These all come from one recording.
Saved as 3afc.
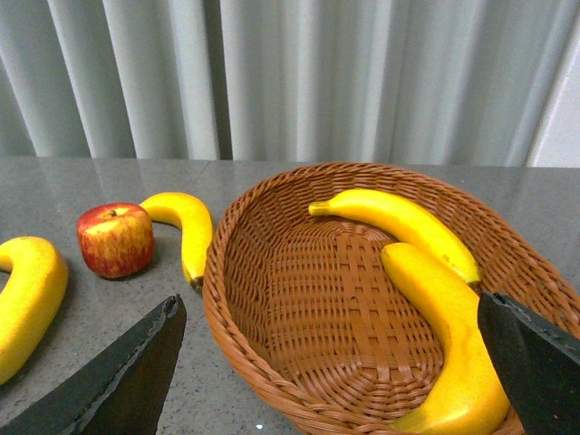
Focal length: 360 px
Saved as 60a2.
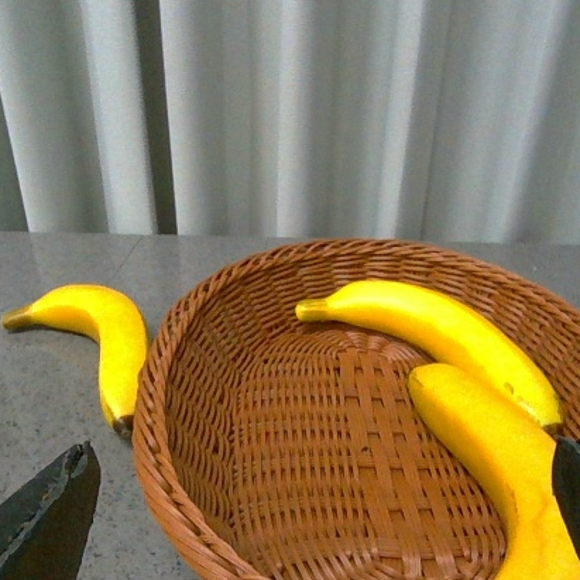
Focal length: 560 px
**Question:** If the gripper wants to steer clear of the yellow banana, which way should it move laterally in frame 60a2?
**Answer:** left

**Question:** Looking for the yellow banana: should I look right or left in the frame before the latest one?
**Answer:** right

